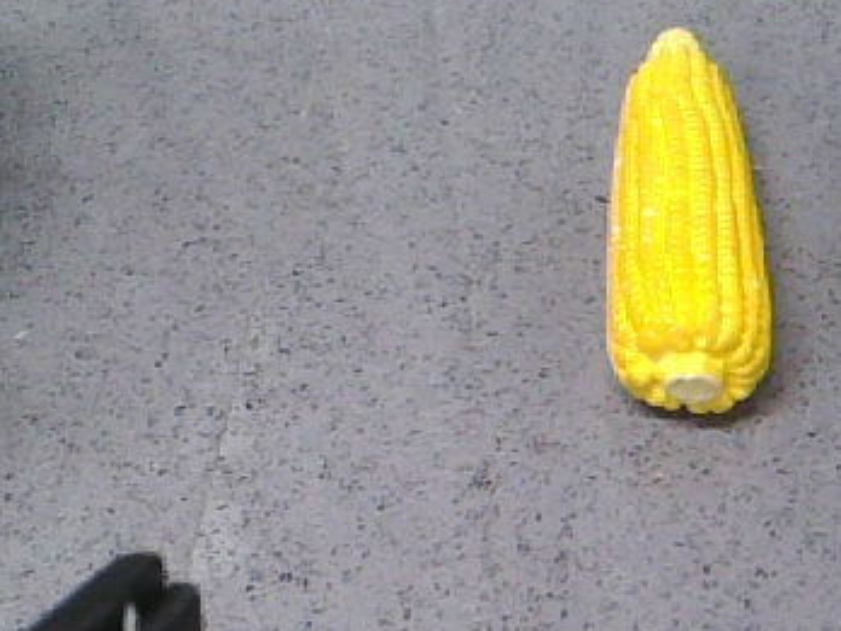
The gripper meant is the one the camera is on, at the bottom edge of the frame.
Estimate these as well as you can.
The distance between the camera and the yellow corn at pixel (689, 223) comes out to 37.5 centimetres.
Compared with the fingertips, the yellow corn at pixel (689, 223) sits off to the side by 5.0 centimetres right.
